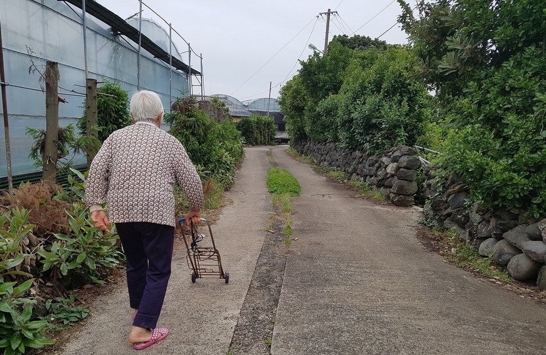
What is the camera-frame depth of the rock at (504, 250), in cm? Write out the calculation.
Edge pixels: (497, 242), (516, 255)
Real size across the line of sight: about 24.9 cm
Apparent size = sqrt((516 - 497)^2 + (255 - 242)^2) = 23 px
Focal length: about 370 px
Distance from the camera = focal length * real size / apparent size = 370 * 24.9 / 23 = 400.6 cm
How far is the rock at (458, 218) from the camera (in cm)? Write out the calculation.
Edge pixels: (450, 217), (468, 217)
Real size across the line of sight: about 25.0 cm
Apparent size = 468 - 450 = 18 px
Distance from the camera = focal length * real size / apparent size = 370 * 25.0 / 18 = 513.9 cm
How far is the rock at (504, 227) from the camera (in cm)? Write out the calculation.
Edge pixels: (489, 223), (517, 223)
Real size across the line of sight: about 31.0 cm
Apparent size = 517 - 489 = 28 px
Distance from the camera = focal length * real size / apparent size = 370 * 31.0 / 28 = 409.6 cm
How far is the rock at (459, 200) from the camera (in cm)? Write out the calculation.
Edge pixels: (447, 199), (468, 199)
Real size across the line of sight: about 29.2 cm
Apparent size = 468 - 447 = 21 px
Distance from the camera = focal length * real size / apparent size = 370 * 29.2 / 21 = 514.5 cm
